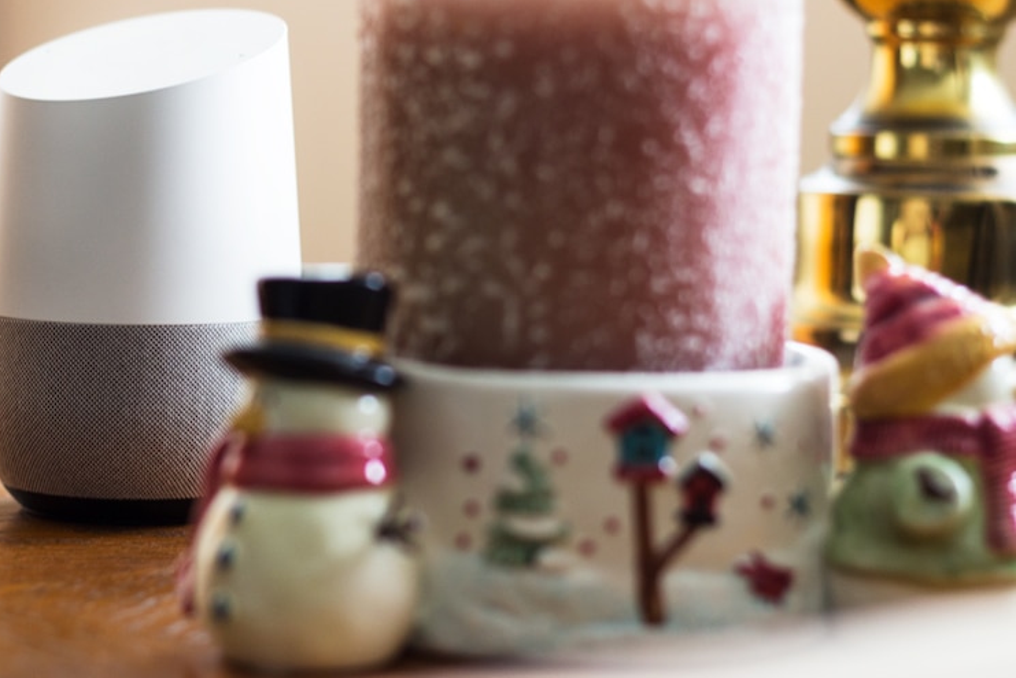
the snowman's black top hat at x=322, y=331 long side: 29 millimetres
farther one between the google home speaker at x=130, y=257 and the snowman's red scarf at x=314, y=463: The google home speaker
